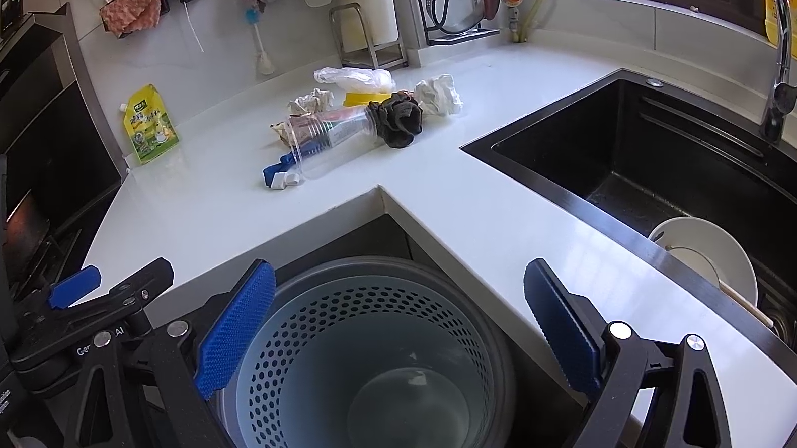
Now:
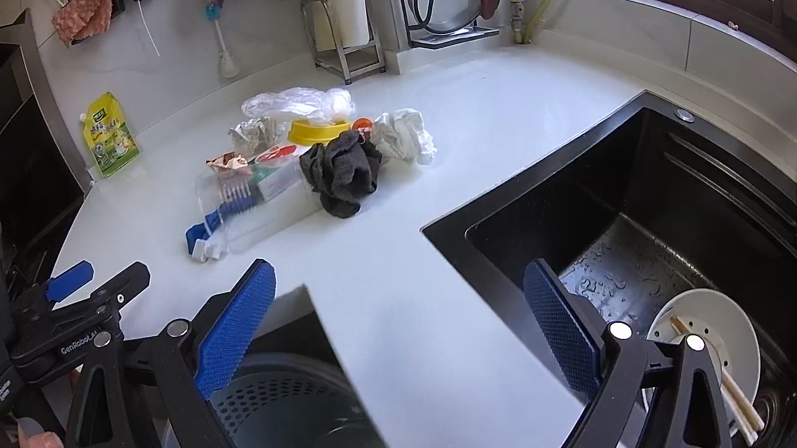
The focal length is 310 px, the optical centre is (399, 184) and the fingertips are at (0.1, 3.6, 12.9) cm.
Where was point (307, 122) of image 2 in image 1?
[361, 89]
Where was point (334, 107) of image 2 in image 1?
[380, 80]
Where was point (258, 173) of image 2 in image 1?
[326, 125]
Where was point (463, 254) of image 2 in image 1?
[496, 159]
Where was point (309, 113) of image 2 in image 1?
[366, 80]
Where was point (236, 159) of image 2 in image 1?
[306, 115]
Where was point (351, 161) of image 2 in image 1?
[408, 103]
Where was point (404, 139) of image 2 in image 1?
[440, 96]
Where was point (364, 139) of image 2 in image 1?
[410, 97]
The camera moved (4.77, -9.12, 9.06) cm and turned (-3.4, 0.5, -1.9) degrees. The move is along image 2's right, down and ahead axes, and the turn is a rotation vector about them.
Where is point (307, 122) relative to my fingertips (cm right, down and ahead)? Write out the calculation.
Same point in image 1: (361, 89)
Lens distortion: small
Without the rotation = (361, 89) rotated by (3.4, -0.5, 1.9) degrees = (361, 67)
Shift in y = 67 - 122 = -55 px
Pixels from centre = 67 - 184 = -117 px
Depth = (focal length * move down - pixels from centre * move ahead) / shift = (310 * (-9.12) - (-117) * 9.06) / (-55) = (-2827.2 - (-1060.02)) / (-55) = -1767.18 / (-55) = 32.1 cm
Right of the camera: about -10.1 cm
Down from the camera: about -6.7 cm
Offset = (right, down, depth) - fingertips = (-10.1, -6.7, 32.1) - (0.1, 3.6, 12.9) = (-10.2, -10.3, 19.2) cm
Would closing now pinch that exact spot? no
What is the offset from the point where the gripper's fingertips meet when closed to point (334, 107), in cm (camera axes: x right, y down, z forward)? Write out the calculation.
Same point in image 1: (380, 80)
Lens distortion: small
Without the rotation = (380, 80) rotated by (3.4, -0.5, 1.9) degrees = (381, 58)
Shift in y = 58 - 107 = -49 px
Pixels from centre = 58 - 184 = -126 px
Depth = (focal length * move down - pixels from centre * move ahead) / shift = (310 * (-9.12) - (-126) * 9.06) / (-49) = (-2827.2 - (-1141.56)) / (-49) = -1685.64 / (-49) = 34.4 cm
Right of the camera: about -7.6 cm
Down from the camera: about -8.9 cm
Offset = (right, down, depth) - fingertips = (-7.6, -8.9, 34.4) - (0.1, 3.6, 12.9) = (-7.7, -12.5, 21.5) cm
Would closing now pinch that exact spot? no
